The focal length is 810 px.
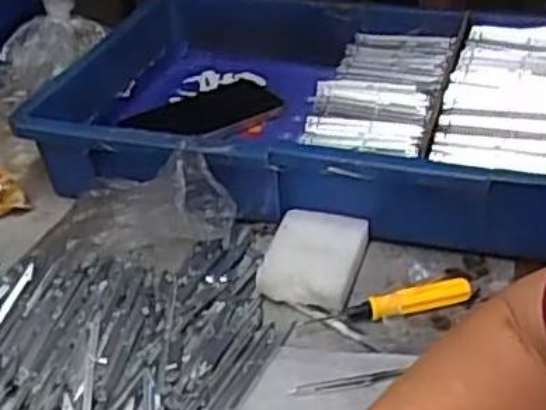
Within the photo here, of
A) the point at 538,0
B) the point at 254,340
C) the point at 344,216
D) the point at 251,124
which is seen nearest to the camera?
the point at 254,340

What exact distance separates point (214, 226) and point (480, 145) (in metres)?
0.19

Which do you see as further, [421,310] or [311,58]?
[311,58]

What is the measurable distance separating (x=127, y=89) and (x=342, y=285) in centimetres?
32.7

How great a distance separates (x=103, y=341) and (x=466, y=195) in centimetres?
24.4

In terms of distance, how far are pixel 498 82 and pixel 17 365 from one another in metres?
0.40

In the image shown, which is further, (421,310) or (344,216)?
(344,216)

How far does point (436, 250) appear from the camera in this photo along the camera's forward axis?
56.1cm

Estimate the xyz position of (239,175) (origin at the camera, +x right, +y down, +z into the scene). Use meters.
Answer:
(-0.023, -0.021, 0.570)

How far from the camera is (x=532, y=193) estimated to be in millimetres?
503

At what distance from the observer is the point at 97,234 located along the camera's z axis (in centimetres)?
55.1

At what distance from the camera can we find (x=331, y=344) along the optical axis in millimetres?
503

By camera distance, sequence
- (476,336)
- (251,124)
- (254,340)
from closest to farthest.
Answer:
(476,336)
(254,340)
(251,124)

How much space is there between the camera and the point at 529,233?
52.5cm

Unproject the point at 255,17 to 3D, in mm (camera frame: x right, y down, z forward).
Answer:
(-17, -182, 786)

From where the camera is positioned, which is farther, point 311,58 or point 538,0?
point 538,0

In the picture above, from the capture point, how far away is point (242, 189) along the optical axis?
58.3 cm

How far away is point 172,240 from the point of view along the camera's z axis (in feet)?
1.80

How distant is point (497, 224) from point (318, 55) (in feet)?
0.98

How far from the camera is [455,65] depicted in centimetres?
63.3

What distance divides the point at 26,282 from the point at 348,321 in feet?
0.68

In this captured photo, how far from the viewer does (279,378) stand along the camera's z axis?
0.48 meters

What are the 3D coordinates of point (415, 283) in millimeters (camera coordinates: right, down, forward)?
(92, 51, 514)
